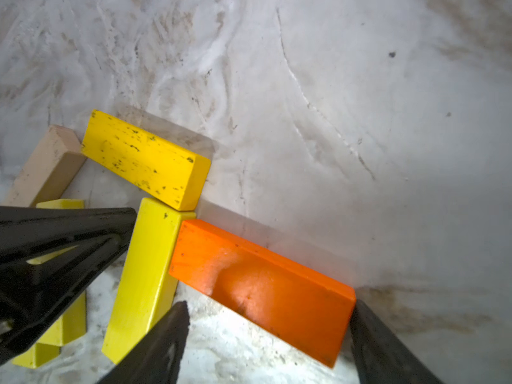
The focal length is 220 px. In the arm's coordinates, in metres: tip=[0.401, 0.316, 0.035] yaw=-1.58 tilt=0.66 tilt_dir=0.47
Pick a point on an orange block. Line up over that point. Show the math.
Orange block: pixel (262, 285)
Going straight down, the gripper lands at: (270, 313)
Offset right in the image: about -0.004 m
Offset up in the image: about 0.011 m
Image right, in the arm's axes = (cos(yaw), sin(yaw)) = (cos(-1.58), sin(-1.58)) = (-0.009, -1.000)
Image up, in the arm's axes = (-sin(yaw), cos(yaw)) = (1.000, -0.009)
Move = offset right * image right + offset up * image up = -0.004 * (-0.009, -1.000) + 0.011 * (1.000, -0.009) = (0.011, 0.004) m
Target = tip + move = (0.401, 0.316) + (0.011, 0.004) = (0.412, 0.320) m
Distance to move = sqrt(0.011^2 + 0.004^2) = 0.012 m
Lined up already (within 0.02 m)? 0.012 < 0.02, so yes
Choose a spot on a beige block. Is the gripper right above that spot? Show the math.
Beige block: pixel (46, 166)
Going straight down, the gripper lands at: (270, 313)
Offset right in the image: about -0.170 m
Offset up in the image: about 0.072 m
Image right, in the arm's axes = (cos(yaw), sin(yaw)) = (cos(-1.58), sin(-1.58)) = (-0.009, -1.000)
Image up, in the arm's axes = (-sin(yaw), cos(yaw)) = (1.000, -0.009)
Move = offset right * image right + offset up * image up = -0.170 * (-0.009, -1.000) + 0.072 * (1.000, -0.009) = (0.074, 0.169) m
Target = tip + move = (0.401, 0.316) + (0.074, 0.169) = (0.475, 0.485) m
Distance to move = sqrt(0.074^2 + 0.169^2) = 0.184 m
Lined up (within 0.02 m)? 0.184 >= 0.02, so no
